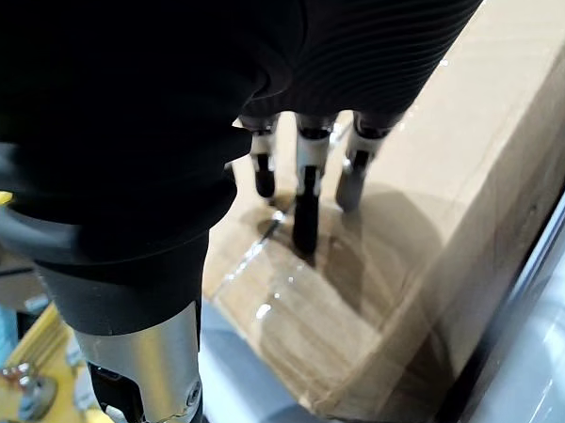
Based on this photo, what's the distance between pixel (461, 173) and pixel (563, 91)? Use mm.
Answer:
89 mm.
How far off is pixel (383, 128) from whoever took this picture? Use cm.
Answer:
11 cm.
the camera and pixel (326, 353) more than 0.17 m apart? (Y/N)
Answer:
N.
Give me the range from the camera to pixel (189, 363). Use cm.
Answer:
8 cm.
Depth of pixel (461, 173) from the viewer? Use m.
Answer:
0.14 m.
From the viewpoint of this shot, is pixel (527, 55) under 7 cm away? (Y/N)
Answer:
N.
